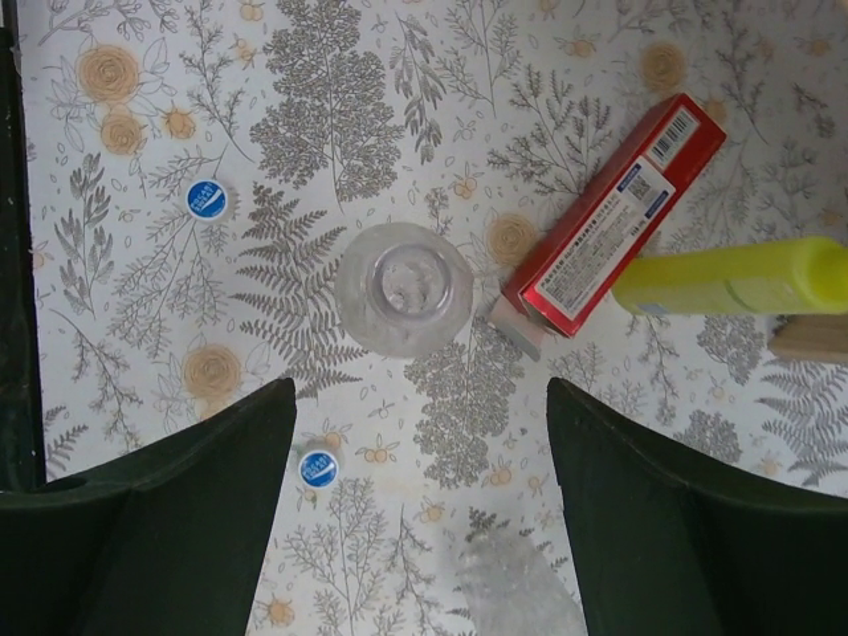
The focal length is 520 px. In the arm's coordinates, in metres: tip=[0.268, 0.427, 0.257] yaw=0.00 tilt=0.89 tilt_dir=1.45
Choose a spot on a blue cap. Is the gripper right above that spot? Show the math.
Blue cap: at (319, 467)
Where the gripper would land: (378, 352)
Gap right in the picture ≈ -0.041 m
Gap up in the picture ≈ -0.079 m
Picture right, in the arm's axes = (cos(yaw), sin(yaw)) = (cos(0.00), sin(0.00)) = (1.000, 0.000)
Picture up, in the arm's axes = (-sin(yaw), cos(yaw)) = (0.000, 1.000)
Move = gap right · picture right + gap up · picture up = -0.041 · (1.000, 0.000) + (-0.079) · (0.000, 1.000) = (-0.041, -0.079) m
Target = tip + move = (0.268, 0.427) + (-0.041, -0.079) = (0.227, 0.348) m
Distance to move = √((-0.041)² + (-0.079)²) = 0.089 m
Lined up (within 0.02 m)? 0.089 ≥ 0.02, so no
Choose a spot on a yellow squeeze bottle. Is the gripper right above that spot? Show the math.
Yellow squeeze bottle: at (782, 277)
Where the gripper would land: (378, 352)
Gap right in the picture ≈ 0.183 m
Gap up in the picture ≈ 0.042 m
Picture right, in the arm's axes = (cos(yaw), sin(yaw)) = (cos(0.00), sin(0.00)) = (1.000, 0.000)
Picture up, in the arm's axes = (-sin(yaw), cos(yaw)) = (0.000, 1.000)
Move = gap right · picture right + gap up · picture up = 0.183 · (1.000, 0.000) + 0.042 · (0.000, 1.000) = (0.183, 0.042) m
Target = tip + move = (0.268, 0.427) + (0.183, 0.042) = (0.451, 0.469) m
Distance to move = √(0.183² + 0.042²) = 0.188 m
Lined up (within 0.02 m)? 0.188 ≥ 0.02, so no
